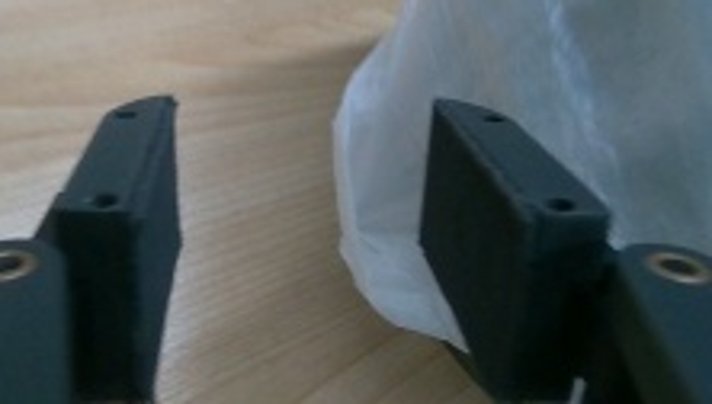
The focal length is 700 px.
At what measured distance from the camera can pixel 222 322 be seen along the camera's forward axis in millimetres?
174

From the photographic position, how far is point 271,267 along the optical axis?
188mm

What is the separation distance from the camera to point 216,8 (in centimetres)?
22.5

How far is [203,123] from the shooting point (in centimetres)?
20.0

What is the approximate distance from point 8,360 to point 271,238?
13.4 cm

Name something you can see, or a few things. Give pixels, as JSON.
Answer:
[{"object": "white bag", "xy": [671, 33]}]

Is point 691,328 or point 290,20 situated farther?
point 290,20

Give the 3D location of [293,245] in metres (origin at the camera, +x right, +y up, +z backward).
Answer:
(-0.018, -0.012, -0.195)

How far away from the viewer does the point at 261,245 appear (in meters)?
0.19

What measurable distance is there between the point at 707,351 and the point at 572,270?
1.8cm

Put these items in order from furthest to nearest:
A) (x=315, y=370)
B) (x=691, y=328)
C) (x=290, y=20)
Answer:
(x=290, y=20) > (x=315, y=370) > (x=691, y=328)

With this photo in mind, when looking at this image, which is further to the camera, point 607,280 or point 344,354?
point 344,354

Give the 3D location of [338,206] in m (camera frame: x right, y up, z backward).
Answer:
(-0.006, -0.001, -0.209)

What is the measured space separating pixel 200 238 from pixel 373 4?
126 mm

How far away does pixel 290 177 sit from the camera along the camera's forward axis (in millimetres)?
206

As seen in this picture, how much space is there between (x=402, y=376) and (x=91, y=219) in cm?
13.1

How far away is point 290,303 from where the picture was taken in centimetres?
18.6

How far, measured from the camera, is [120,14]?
0.674 ft
